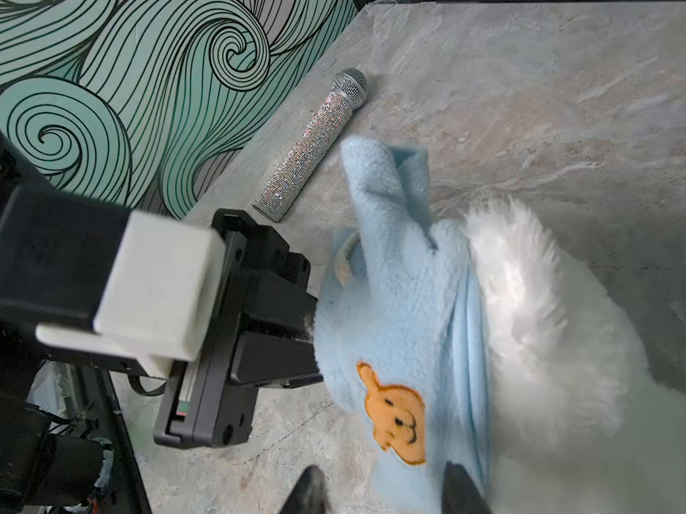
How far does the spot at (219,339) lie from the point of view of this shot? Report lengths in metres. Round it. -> I'd say 0.16 metres.
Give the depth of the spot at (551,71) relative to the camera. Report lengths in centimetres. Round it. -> The depth is 39 centimetres.
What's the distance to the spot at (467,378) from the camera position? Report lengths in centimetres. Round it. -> About 11 centimetres.
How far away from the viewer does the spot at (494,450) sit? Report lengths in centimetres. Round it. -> Estimated at 11 centimetres.
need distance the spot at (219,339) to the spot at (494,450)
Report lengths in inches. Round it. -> Roughly 4 inches in a straight line.
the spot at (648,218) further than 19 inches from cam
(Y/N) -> N
